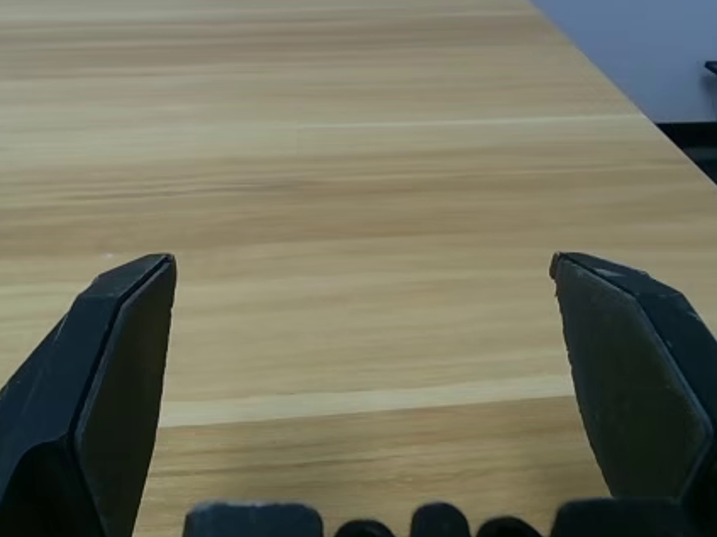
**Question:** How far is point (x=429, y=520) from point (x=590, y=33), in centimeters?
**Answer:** I get 177.6 cm.

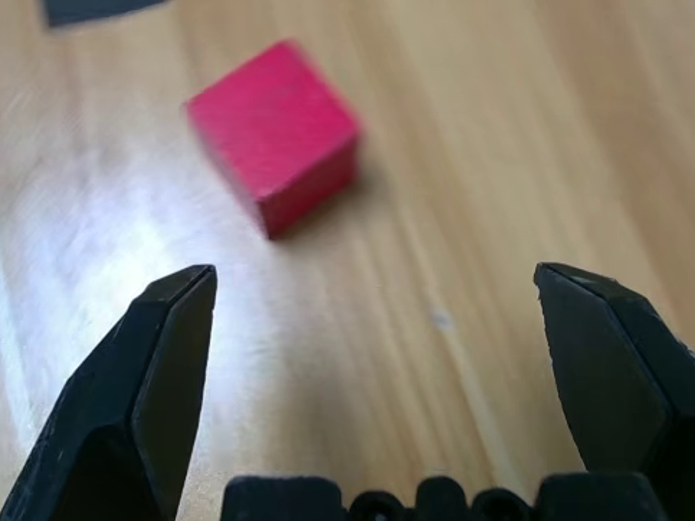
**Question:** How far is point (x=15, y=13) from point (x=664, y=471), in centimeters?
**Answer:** I get 24.2 cm.

